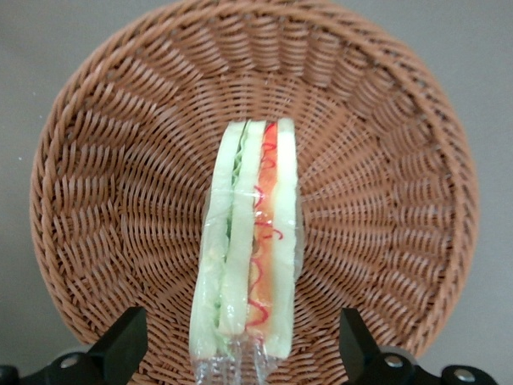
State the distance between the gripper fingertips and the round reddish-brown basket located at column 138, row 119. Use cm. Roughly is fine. Around 16 cm to the round reddish-brown basket located at column 138, row 119.
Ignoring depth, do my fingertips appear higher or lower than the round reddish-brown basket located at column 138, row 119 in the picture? In the picture, the fingertips appear lower than the round reddish-brown basket located at column 138, row 119.
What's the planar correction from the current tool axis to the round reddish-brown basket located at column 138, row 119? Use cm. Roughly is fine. The alignment correction needed for the round reddish-brown basket located at column 138, row 119 in the gripper's own frame is 8 cm left and 10 cm up.
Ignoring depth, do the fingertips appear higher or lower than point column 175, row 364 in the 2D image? The fingertips are higher in the 2D image.
